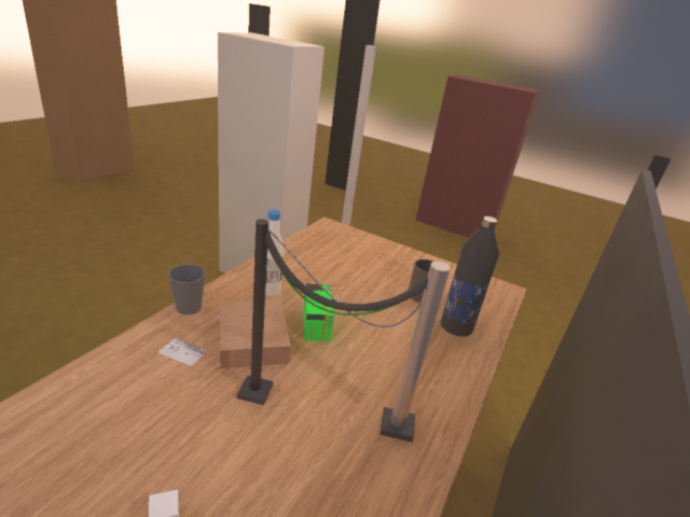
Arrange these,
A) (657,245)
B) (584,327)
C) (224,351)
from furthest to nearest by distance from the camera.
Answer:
(584,327) → (224,351) → (657,245)

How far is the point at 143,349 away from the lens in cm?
95.7

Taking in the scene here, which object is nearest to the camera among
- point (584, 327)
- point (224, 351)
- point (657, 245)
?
point (657, 245)

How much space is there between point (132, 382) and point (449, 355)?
27.35 inches

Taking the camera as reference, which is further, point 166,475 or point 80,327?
point 80,327

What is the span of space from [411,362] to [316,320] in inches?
12.34

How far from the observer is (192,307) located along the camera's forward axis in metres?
1.07

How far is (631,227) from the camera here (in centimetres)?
97.3

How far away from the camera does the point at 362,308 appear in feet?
2.44

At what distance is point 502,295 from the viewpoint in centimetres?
134.4

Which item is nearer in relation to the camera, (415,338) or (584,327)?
(415,338)

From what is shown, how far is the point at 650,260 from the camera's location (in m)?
0.70

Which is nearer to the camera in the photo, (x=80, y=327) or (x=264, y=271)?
(x=264, y=271)

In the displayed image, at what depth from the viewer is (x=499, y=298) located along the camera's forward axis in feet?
4.35

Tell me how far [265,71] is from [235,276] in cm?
103.2

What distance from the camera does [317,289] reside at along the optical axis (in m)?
1.10

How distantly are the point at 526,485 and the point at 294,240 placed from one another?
37.06 inches

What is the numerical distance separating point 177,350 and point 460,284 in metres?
0.67

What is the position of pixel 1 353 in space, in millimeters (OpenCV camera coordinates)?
(-1362, 378, 1767)

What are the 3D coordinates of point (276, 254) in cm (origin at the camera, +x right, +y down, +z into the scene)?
(-11.2, -0.6, 72.7)

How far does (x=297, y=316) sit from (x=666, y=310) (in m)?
0.78

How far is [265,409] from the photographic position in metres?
0.86

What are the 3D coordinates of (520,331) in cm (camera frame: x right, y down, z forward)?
(92.7, 38.5, 235.8)
